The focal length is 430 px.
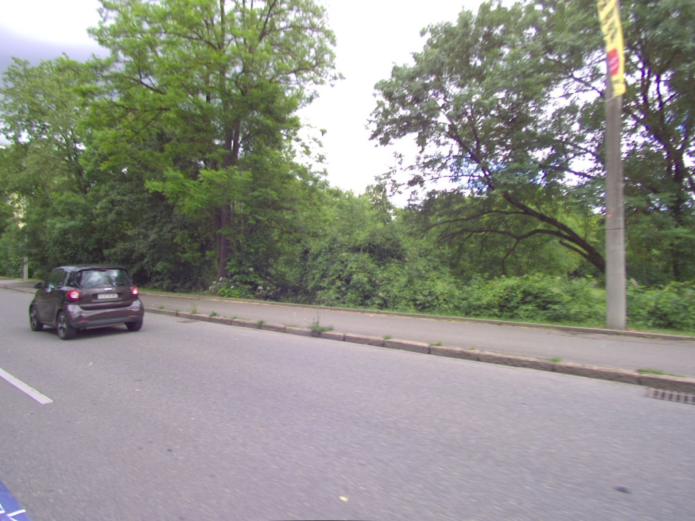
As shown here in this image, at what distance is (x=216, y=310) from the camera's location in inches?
495

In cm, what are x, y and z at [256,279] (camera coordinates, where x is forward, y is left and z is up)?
(1588, 338, -70)

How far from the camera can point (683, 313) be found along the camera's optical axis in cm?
822

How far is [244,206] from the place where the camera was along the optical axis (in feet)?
60.4

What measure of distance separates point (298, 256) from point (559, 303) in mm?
8120

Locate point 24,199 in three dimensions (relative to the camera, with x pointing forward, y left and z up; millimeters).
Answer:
(30908, 23966, 4436)

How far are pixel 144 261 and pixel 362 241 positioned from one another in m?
13.6

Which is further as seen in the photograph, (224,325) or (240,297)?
(240,297)

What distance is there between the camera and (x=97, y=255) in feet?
82.3

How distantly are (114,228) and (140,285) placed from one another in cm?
1756

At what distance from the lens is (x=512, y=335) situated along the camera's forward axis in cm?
781

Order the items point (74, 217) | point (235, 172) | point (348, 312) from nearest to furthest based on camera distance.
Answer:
point (348, 312)
point (235, 172)
point (74, 217)

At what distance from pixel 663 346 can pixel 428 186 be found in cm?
1766

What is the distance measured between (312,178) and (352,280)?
5.13 meters

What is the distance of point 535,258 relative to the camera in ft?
75.8

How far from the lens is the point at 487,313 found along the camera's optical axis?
35.1 feet

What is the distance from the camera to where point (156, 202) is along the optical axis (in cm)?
2473

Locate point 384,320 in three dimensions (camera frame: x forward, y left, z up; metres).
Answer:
(9.86, -0.83, -1.32)

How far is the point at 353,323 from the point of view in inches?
378

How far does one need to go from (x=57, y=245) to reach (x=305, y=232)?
18190 millimetres

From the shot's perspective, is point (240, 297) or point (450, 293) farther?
point (240, 297)

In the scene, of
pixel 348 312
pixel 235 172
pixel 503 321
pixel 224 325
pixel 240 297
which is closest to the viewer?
pixel 503 321

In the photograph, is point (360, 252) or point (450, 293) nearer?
point (450, 293)
